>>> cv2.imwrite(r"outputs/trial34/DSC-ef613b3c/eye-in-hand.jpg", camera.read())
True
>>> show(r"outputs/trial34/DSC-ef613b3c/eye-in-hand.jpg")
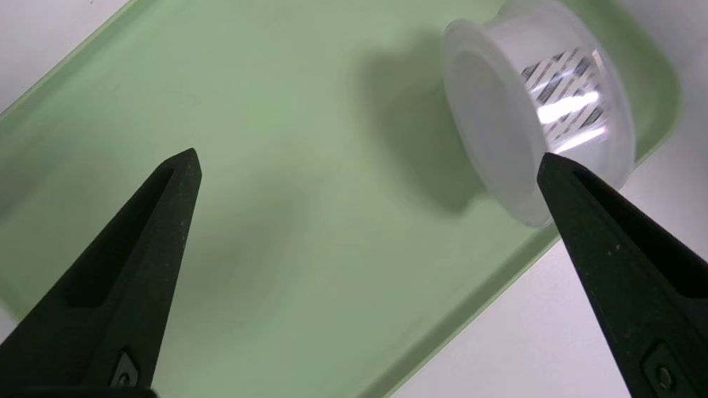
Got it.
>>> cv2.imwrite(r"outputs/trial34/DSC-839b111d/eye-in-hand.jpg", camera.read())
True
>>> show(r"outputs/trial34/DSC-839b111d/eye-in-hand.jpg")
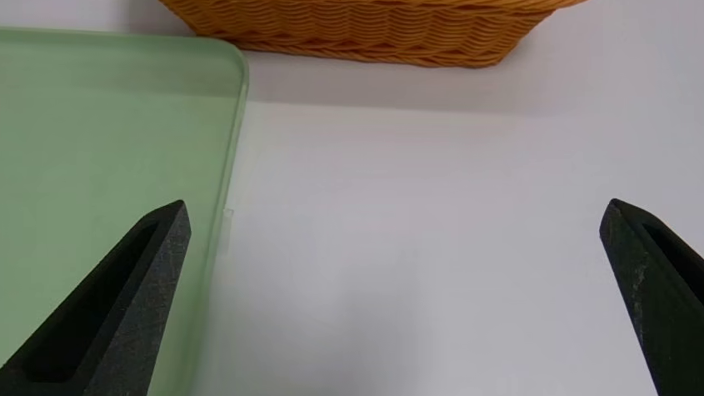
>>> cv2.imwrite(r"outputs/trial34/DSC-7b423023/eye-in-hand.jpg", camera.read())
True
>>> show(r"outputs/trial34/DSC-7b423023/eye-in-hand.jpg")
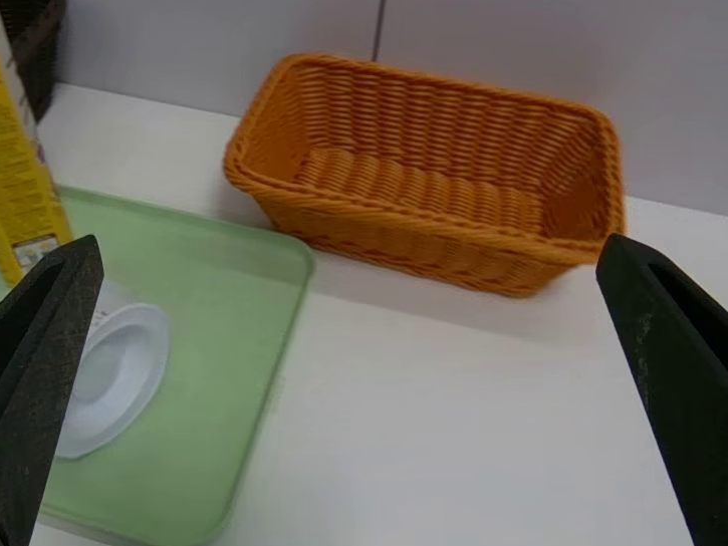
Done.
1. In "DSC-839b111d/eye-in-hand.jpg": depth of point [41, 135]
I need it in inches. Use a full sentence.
Seen from the camera, point [41, 135] lies at a depth of 14.0 in.
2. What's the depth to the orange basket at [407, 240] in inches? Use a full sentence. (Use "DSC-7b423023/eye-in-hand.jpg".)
The orange basket at [407, 240] has a depth from the camera of 19.5 in.
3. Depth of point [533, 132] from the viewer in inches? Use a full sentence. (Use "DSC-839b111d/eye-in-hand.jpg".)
The z-distance from the camera to point [533, 132] is 14.5 in.
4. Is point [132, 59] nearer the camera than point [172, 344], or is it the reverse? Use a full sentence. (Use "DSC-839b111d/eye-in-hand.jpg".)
For point [132, 59] versus point [172, 344], closer to the camera is point [172, 344].
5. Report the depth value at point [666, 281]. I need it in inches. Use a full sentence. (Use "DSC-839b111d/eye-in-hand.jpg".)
Looking through the camera, point [666, 281] is about 3.6 in away.
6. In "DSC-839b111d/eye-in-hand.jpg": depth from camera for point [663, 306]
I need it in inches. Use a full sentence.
Point [663, 306] lies at roughly 3.7 in from the camera.
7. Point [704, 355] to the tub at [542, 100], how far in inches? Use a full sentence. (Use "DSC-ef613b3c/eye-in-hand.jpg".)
Between point [704, 355] and the tub at [542, 100], the distance is 5.0 in.
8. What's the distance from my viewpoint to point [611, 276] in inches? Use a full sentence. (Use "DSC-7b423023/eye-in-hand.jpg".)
From where the picture was taken, point [611, 276] is about 4.7 in away.
